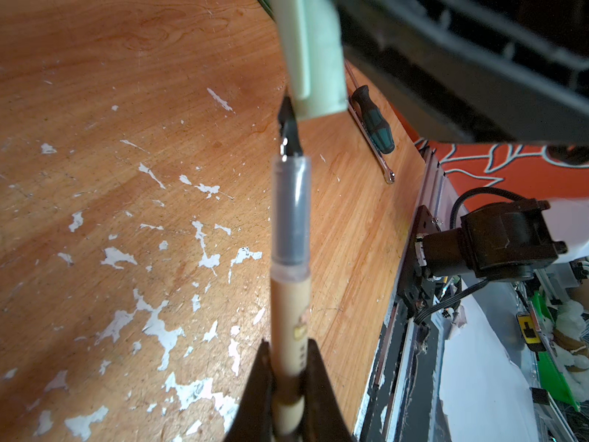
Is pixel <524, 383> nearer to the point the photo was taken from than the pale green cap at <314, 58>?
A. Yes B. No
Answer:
B.
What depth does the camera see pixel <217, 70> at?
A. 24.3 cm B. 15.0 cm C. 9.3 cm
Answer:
A.
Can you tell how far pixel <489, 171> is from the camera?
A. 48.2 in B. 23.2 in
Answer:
B.
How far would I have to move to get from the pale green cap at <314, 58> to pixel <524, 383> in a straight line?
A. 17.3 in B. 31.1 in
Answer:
B.
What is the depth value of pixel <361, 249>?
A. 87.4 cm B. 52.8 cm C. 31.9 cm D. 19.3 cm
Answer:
C.
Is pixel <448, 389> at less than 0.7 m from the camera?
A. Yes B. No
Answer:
A.
